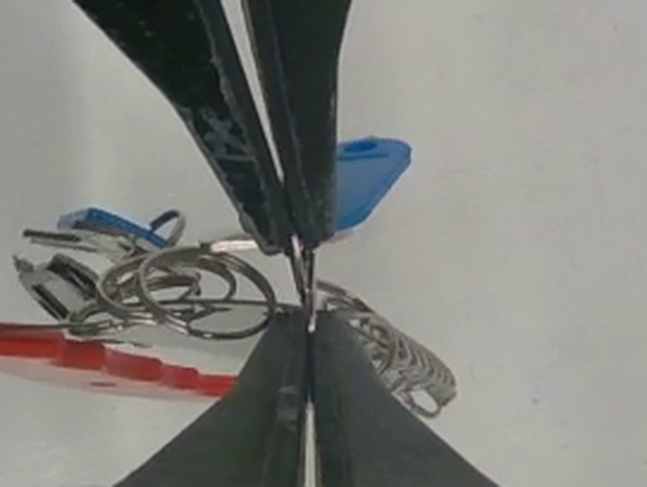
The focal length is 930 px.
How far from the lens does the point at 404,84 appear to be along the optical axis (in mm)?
433

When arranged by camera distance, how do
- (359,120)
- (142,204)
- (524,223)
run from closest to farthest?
(142,204) → (359,120) → (524,223)

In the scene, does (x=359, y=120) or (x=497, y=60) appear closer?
(x=359, y=120)

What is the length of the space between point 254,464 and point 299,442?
0.01 meters

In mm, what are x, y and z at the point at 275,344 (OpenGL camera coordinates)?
(-7, -14, -128)

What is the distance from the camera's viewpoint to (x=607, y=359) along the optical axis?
0.46 m

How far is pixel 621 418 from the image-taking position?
46.4 centimetres

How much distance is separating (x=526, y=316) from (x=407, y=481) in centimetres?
37.5

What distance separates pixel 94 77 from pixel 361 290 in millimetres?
146

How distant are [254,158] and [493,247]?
0.33 metres

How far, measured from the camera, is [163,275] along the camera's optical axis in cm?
15.5

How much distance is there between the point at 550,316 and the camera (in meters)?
0.45

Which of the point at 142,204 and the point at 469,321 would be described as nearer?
the point at 142,204

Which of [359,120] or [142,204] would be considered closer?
[142,204]

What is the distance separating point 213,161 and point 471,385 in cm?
33.0

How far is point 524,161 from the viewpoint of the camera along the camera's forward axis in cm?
45.5

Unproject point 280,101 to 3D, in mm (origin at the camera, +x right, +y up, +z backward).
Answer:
(-5, 18, -116)

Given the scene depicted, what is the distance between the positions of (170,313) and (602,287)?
352 millimetres

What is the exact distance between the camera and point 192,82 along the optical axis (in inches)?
4.26

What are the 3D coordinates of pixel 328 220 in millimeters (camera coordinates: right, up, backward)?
(1, 3, -138)

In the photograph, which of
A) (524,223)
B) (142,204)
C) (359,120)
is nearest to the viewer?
(142,204)

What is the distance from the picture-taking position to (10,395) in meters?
0.35

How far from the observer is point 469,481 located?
0.08 meters
